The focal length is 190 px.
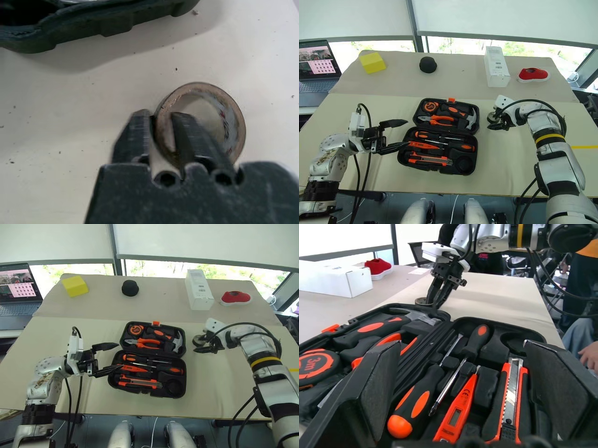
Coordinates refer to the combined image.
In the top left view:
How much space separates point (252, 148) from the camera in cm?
12.2

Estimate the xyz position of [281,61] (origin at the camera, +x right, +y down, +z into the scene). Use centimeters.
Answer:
(9.8, -3.6, 13.5)

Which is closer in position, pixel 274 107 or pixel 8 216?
pixel 8 216

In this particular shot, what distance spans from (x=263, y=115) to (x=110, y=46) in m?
0.112

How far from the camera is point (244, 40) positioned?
131mm

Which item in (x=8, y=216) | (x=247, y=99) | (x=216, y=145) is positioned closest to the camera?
(x=216, y=145)

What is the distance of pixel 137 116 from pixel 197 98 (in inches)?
1.68

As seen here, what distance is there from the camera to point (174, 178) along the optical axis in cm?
6.2

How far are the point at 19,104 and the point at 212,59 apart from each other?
0.121 meters

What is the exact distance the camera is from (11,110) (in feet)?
0.328

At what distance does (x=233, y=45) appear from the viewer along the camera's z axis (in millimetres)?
129

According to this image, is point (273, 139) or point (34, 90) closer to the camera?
point (34, 90)

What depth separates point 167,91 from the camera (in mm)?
115

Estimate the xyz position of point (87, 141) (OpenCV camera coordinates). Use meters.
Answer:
(-0.034, 0.018, 0.105)

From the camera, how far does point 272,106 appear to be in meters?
0.130

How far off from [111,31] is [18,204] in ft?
0.348

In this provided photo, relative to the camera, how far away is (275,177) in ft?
0.188
